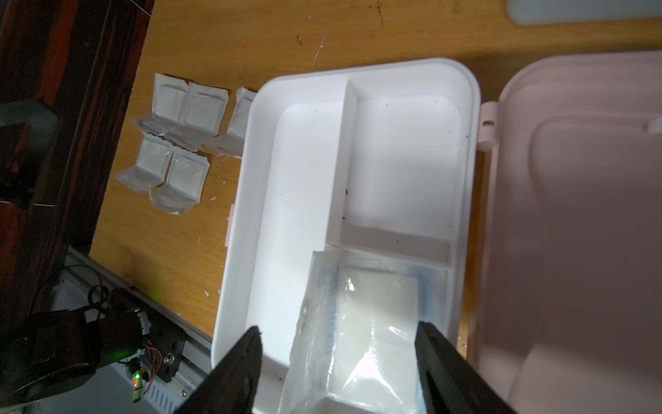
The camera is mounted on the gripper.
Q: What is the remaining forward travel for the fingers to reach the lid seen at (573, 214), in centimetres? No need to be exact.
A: 5 cm.
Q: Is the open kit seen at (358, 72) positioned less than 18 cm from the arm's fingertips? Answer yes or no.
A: Yes.
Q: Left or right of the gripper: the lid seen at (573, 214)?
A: Right.
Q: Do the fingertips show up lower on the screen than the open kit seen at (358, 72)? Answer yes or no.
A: Yes.
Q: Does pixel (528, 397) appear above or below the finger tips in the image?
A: Below.
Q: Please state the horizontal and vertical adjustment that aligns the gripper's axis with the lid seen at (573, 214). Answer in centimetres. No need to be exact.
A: Right by 13 cm and up by 3 cm.
